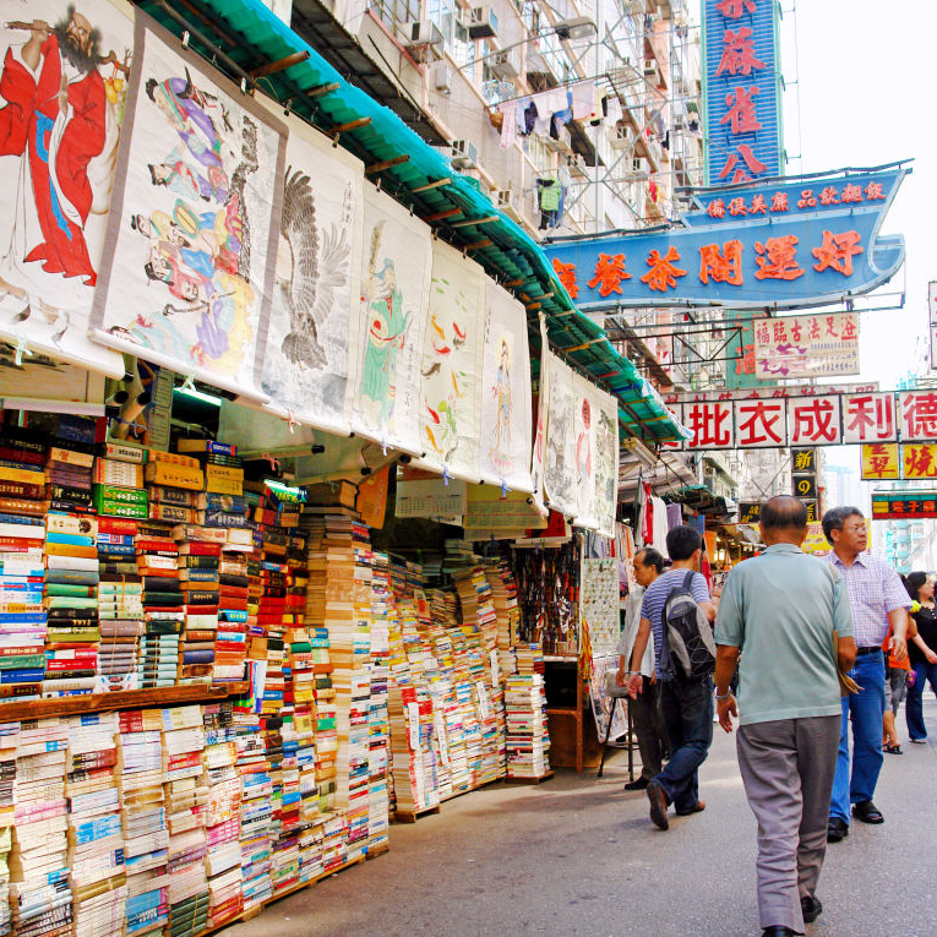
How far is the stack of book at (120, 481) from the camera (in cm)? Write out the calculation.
Endpoints: (121, 444), (121, 518)
Real size ~ 35.0 cm
Size in pixels = 518 - 444 = 74 px
Focal length ~ 900 px
Depth = focal length * real size / size in pixels = 900 * 35.0 / 74 = 425.7 cm
